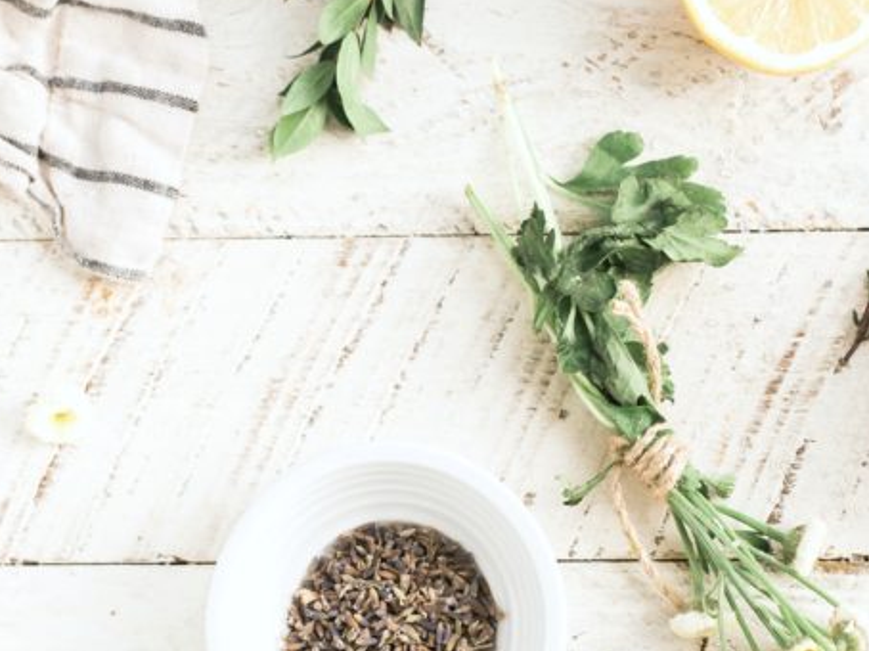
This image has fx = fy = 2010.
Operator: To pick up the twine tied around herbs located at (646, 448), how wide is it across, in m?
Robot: Just about 0.020 meters.
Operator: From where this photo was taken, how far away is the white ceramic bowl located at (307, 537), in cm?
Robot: I'd estimate 54.0 centimeters.
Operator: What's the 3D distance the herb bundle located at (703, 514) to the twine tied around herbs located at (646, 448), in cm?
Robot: My estimate is 2.3 centimeters.
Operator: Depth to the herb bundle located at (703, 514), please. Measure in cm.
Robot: Approximately 52.9 centimeters.
